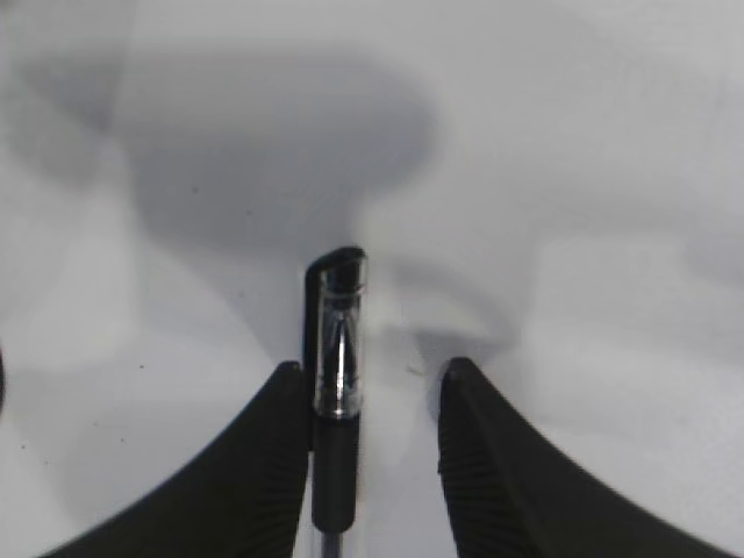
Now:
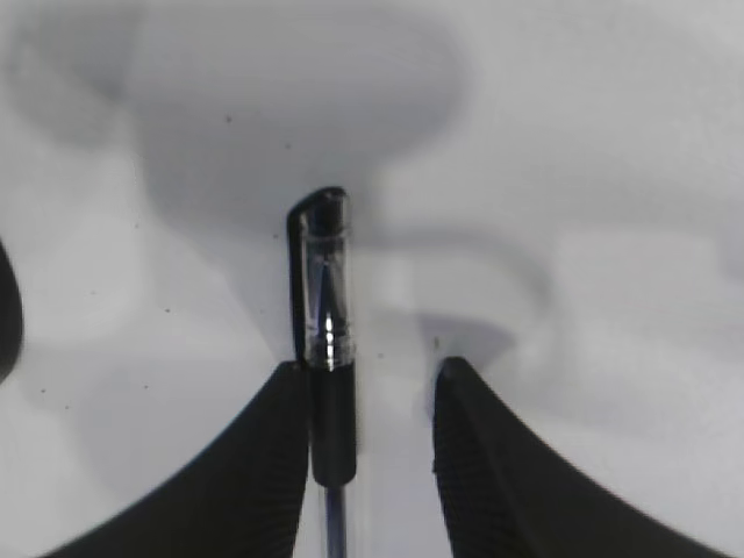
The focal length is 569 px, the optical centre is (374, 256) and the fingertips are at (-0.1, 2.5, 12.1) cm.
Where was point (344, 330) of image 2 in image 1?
[354, 382]
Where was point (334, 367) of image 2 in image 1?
[341, 417]
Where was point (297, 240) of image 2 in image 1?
[315, 293]
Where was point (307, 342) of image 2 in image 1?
[317, 390]
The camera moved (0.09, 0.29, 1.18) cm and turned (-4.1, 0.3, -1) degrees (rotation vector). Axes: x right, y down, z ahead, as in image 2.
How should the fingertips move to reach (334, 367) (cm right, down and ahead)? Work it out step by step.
Same point in image 1: (341, 417)
Lens distortion: small
With the camera's turn undone = (341, 417) rotated by (4.1, -0.3, 1) degrees = (336, 373)
Parallax in y = 373 − 367 = 6 px, too small to triangulate
Estimated depth ≈ 11.2 cm
Right of the camera = (x − centre x) × depth / focal length = (334 − 374) × 11.2 / 569 = -0.8 cm
Down from the camera = (y − centre y) × depth / focal length = (367 − 256) × 11.2 / 569 = 2.2 cm
Offset = (right, down, depth) − fingertips = (-0.8, 2.2, 11.2) − (-0.1, 2.5, 12.1) = (-0.7, -0.3, -0.9) cm
Between the fingers? yes
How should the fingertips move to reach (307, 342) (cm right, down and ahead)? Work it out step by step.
Same point in image 1: (317, 390)
Lens distortion: small
With the camera's turn undone = (317, 390) rotated by (4.1, -0.3, 1) degrees = (313, 347)
Parallax in x = 313 − 307 = 6 px, too small to triangulate
Estimated depth ≈ 11.1 cm
Right of the camera = (x − centre x) × depth / focal length = (307 − 374) × 11.1 / 569 = -1.3 cm
Down from the camera = (y − centre y) × depth / focal length = (342 − 256) × 11.1 / 569 = 1.7 cm
Offset = (right, down, depth) − fingertips = (-1.3, 1.7, 11.1) − (-0.1, 2.5, 12.1) = (-1.2, -0.8, -1.0) cm
Between the fingers? maybe
